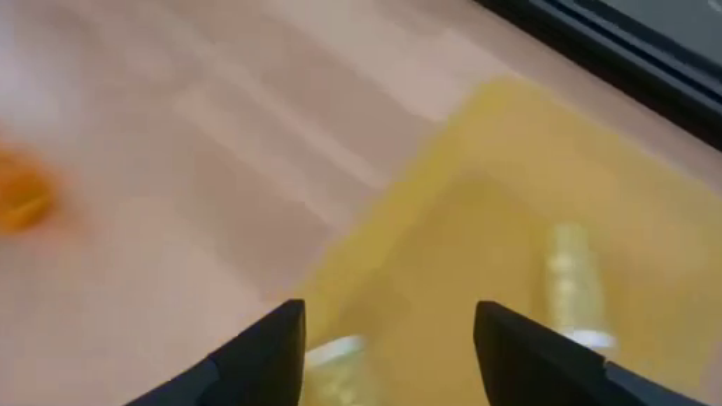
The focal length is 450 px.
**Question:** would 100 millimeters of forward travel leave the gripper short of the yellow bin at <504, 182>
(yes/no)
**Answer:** Yes

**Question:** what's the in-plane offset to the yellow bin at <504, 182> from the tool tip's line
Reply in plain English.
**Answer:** 77 millimeters right and 3 millimeters up to line up with the yellow bin at <504, 182>.

